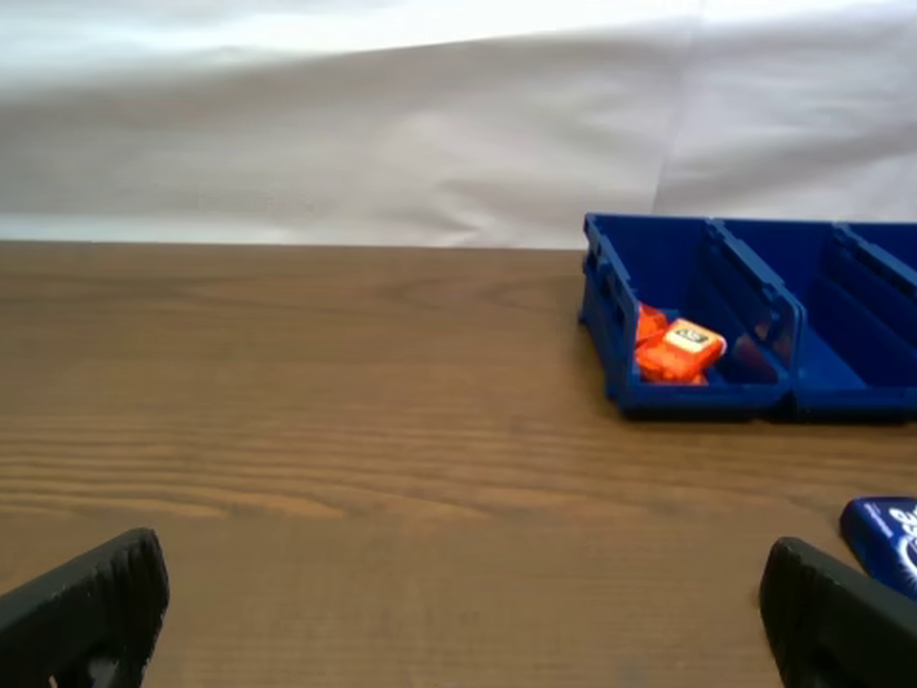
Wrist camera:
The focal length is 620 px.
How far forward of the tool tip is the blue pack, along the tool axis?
I'd say 152 mm.

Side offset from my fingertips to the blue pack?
Just about 200 mm right.

